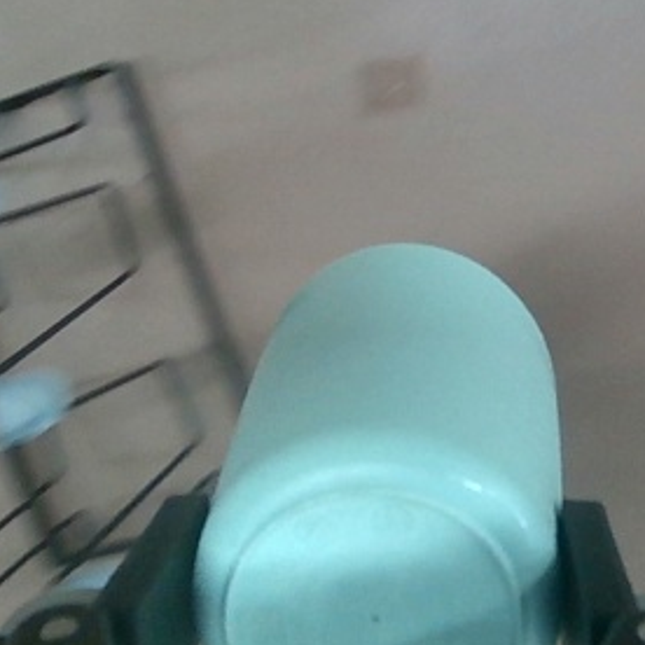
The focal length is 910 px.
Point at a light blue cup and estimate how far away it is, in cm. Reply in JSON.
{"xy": [379, 543], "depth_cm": 12.8}
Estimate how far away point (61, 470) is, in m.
0.456
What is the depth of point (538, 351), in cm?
19.1
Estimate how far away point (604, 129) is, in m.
0.397
